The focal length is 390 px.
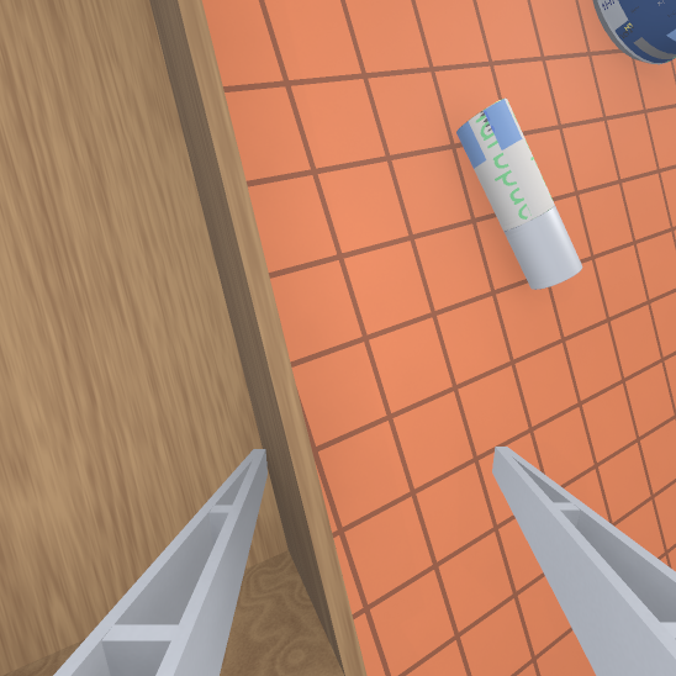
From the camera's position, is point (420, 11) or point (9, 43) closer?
point (9, 43)

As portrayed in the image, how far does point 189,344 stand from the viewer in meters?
0.11

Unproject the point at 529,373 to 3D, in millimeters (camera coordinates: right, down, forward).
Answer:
(76, 14, 152)

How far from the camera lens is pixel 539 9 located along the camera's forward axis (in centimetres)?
15.9

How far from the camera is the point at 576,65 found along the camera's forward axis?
0.542 feet

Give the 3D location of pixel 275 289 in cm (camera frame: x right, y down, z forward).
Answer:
(-1.9, -1.5, 11.9)

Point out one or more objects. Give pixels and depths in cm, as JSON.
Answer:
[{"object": "battery", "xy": [519, 196], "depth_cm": 13.3}]

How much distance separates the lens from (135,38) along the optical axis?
104 mm

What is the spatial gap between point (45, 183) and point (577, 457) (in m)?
0.20

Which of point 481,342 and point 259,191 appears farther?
point 481,342

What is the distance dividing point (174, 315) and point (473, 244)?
0.350ft

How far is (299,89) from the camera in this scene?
123 millimetres

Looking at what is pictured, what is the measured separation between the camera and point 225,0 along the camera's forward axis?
116 mm

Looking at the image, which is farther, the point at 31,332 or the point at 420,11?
the point at 420,11

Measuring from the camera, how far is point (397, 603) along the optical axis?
0.427ft

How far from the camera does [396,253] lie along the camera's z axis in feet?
0.44

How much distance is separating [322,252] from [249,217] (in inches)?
2.36

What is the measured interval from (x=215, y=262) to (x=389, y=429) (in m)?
0.08
